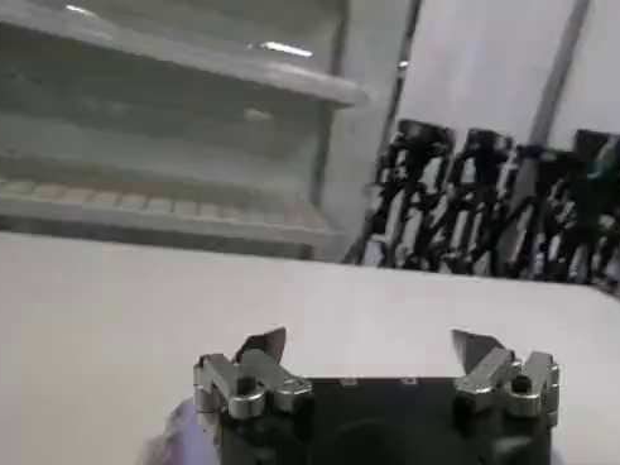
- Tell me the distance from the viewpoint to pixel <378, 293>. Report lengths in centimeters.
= 59
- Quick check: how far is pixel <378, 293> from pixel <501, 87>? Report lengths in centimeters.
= 153
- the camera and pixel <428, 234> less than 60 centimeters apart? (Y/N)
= N.
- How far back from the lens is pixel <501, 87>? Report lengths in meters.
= 1.73
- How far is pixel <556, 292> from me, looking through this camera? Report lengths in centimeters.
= 76
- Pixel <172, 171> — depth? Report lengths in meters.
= 1.19
